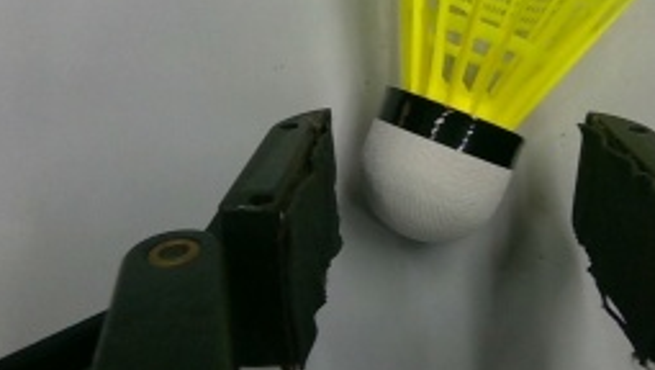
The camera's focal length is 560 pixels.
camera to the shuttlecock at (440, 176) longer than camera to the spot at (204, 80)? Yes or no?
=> no
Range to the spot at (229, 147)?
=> The depth is 11.7 cm.
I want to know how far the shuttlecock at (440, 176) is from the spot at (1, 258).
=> Roughly 8.6 cm.
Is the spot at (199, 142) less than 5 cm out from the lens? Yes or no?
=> no
